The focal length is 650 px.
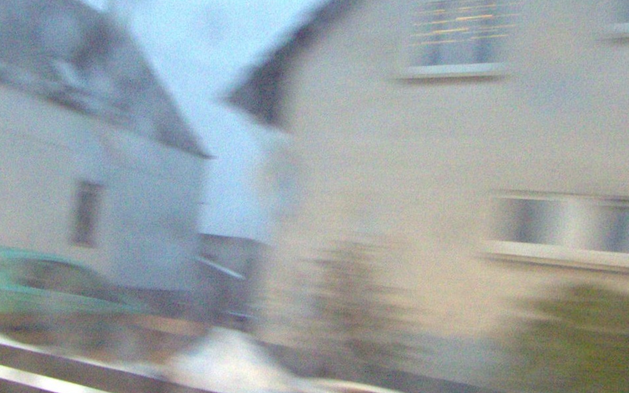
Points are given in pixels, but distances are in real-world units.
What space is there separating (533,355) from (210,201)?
13238 millimetres

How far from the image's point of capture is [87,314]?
776 centimetres

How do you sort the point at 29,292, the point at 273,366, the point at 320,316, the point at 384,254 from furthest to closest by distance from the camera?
the point at 384,254 → the point at 273,366 → the point at 320,316 → the point at 29,292

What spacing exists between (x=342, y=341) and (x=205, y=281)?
12.5 metres

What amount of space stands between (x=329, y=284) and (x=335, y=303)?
38 cm

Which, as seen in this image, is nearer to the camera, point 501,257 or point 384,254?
point 501,257

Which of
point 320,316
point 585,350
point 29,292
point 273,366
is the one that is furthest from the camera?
point 273,366

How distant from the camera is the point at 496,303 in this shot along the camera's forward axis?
893 centimetres

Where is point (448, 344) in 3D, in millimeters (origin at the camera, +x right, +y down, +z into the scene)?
(1788, 1948, 9081)

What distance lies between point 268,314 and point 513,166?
4.02 m

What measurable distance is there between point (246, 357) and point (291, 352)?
2.54 ft

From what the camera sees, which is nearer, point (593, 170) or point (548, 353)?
point (548, 353)

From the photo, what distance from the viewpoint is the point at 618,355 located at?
20.0 feet

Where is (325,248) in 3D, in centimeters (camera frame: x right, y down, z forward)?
(14, 76, 1001)

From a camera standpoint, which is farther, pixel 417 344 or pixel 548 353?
pixel 417 344

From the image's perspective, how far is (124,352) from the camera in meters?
8.12

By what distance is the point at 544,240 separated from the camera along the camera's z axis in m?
8.92

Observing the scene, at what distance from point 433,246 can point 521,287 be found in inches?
48.5

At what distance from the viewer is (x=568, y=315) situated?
651 cm

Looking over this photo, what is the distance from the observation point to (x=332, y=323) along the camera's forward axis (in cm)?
802

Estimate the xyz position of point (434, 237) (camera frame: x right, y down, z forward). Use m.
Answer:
(1.61, 0.57, 9.37)

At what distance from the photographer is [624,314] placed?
21.0 ft

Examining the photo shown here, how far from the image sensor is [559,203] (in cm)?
893
